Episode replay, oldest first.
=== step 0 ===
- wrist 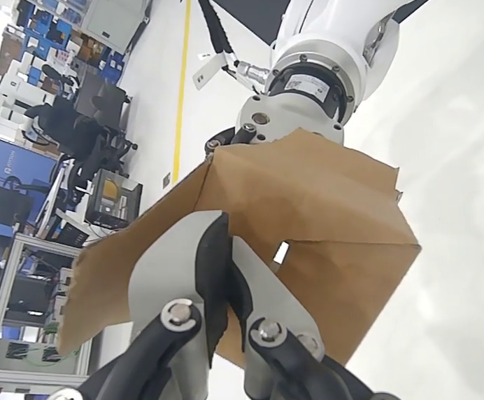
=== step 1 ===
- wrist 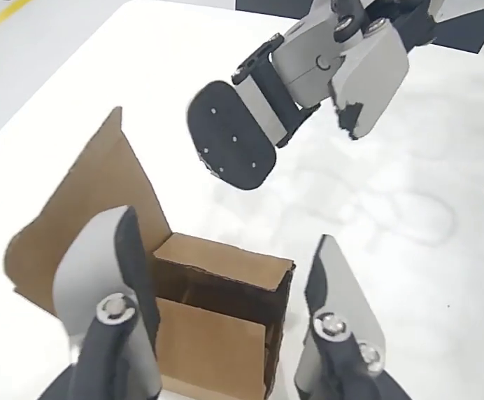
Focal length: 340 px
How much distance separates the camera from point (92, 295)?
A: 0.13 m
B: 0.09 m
B
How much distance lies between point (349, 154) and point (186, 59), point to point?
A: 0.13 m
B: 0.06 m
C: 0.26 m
C
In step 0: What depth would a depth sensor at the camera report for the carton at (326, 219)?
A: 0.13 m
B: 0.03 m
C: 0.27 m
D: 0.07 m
A
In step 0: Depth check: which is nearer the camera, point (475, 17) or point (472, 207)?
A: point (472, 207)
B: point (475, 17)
A
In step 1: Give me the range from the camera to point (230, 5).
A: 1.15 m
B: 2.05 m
B
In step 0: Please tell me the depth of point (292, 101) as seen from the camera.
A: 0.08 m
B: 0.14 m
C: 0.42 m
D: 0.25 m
D
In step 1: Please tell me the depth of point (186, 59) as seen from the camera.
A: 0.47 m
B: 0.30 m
A
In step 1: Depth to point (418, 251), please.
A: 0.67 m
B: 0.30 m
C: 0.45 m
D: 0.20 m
B
